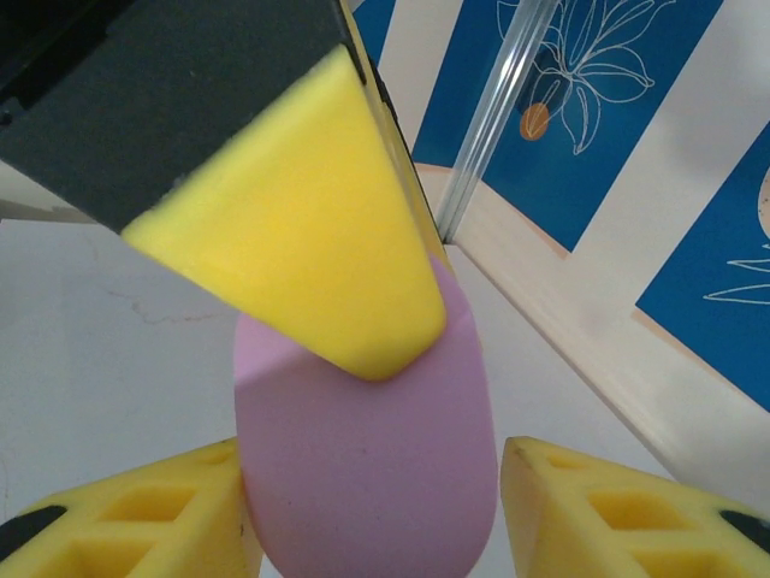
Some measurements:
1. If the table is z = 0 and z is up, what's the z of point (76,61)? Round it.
0.35m
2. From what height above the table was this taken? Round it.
0.37m
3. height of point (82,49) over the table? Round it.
0.35m
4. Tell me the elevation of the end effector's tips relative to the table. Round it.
0.29m
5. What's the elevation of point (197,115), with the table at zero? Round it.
0.35m
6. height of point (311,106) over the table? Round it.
0.35m
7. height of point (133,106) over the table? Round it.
0.35m
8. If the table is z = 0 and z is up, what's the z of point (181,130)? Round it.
0.35m
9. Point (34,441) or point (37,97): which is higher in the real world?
point (37,97)
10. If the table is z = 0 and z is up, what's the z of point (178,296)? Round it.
0.00m
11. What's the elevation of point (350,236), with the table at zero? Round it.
0.34m
